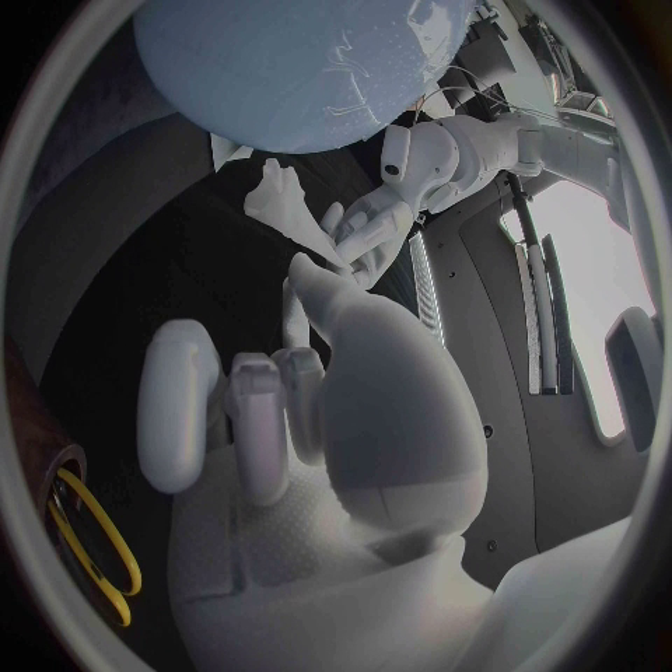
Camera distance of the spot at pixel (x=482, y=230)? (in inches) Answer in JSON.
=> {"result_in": 60.0}
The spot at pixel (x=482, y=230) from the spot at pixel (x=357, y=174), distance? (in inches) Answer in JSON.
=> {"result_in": 59.6}
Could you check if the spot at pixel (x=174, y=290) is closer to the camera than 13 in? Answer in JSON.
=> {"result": false}
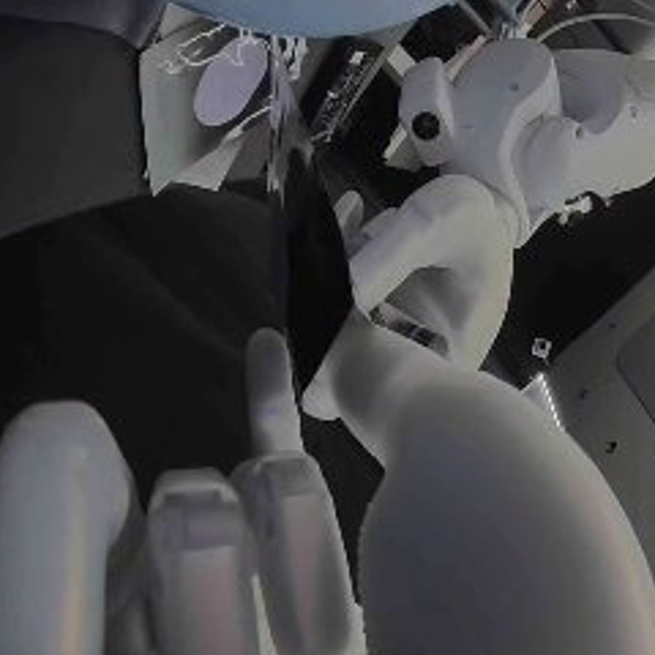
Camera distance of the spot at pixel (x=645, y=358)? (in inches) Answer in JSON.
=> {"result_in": 63.8}
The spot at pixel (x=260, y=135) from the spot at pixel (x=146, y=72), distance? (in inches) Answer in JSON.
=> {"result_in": 9.8}
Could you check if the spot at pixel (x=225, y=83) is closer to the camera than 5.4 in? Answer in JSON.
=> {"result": false}
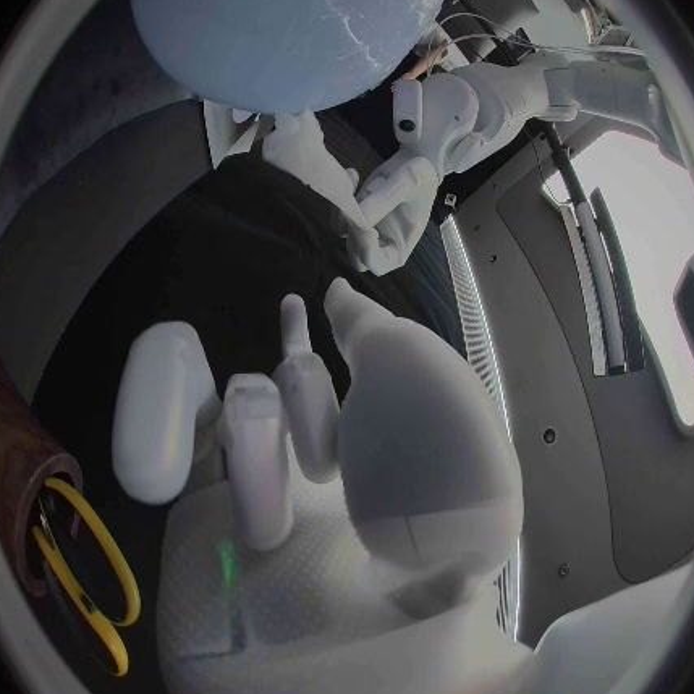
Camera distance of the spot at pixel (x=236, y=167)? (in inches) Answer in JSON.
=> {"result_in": 30.4}
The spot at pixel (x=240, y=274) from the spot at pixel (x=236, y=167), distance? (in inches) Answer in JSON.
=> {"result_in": 19.7}
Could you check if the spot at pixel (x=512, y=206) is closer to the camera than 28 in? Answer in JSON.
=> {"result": false}
